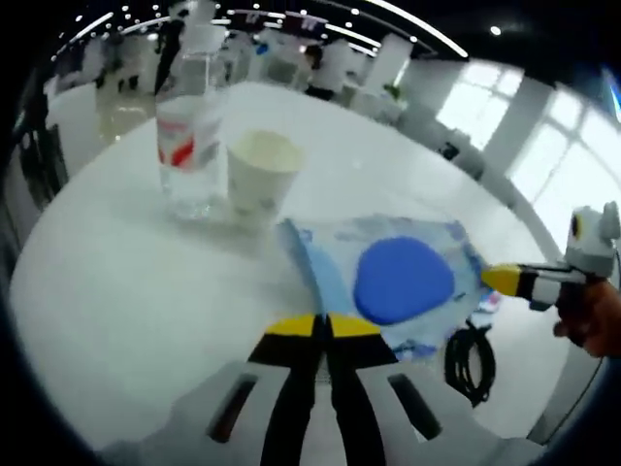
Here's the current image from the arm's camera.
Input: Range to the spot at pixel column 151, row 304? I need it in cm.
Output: About 11.5 centimetres.
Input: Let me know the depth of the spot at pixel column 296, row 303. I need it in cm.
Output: Approximately 16.6 centimetres.
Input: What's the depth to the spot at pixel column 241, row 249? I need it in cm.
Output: About 18.3 centimetres from the camera.
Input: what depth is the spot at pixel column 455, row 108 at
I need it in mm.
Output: It's roughly 2567 millimetres from the lens.
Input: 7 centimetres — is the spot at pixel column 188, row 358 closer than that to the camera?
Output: no
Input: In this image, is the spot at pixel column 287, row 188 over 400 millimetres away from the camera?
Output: no
